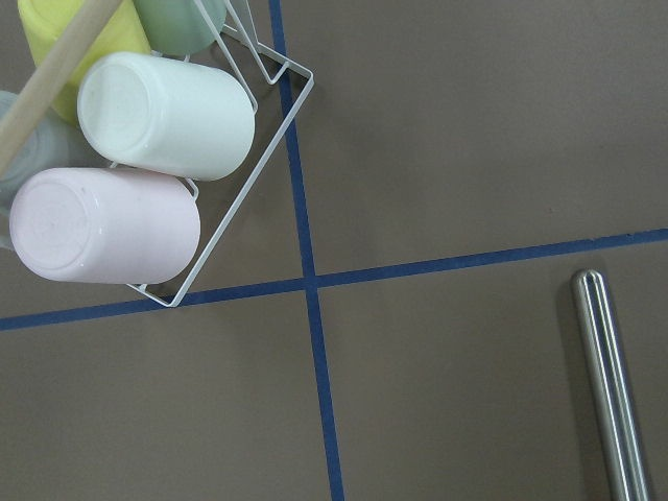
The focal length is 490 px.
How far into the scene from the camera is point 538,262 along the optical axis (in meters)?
0.40

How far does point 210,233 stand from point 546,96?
1.011ft

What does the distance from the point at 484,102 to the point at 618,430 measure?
28.0 cm

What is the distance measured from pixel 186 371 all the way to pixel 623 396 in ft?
1.10

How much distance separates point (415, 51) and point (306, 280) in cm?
22.1

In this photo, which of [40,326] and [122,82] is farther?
[40,326]

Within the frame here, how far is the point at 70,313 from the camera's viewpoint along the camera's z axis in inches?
15.58

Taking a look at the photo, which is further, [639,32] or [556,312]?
[639,32]

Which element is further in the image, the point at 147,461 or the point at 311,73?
the point at 311,73

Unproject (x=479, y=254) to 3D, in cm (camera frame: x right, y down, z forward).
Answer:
(11.9, 0.1, 39.8)

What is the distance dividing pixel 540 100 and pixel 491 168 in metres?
0.07

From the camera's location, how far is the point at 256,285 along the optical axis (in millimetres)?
397

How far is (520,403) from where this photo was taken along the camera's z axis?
381 millimetres

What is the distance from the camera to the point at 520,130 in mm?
412

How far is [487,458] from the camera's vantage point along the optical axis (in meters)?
0.38

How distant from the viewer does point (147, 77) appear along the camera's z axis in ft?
0.81

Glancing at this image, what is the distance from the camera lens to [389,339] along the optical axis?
0.39m

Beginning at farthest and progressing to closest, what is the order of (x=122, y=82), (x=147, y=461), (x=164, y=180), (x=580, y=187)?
(x=580, y=187), (x=147, y=461), (x=164, y=180), (x=122, y=82)

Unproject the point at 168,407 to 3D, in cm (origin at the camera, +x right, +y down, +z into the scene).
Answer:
(-13.1, 12.2, 38.4)

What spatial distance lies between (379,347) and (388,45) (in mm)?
260

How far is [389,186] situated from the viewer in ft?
1.34

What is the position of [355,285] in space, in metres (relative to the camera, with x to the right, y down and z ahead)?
(0.017, 0.026, 0.396)

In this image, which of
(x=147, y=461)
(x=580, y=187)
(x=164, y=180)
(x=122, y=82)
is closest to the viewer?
(x=122, y=82)
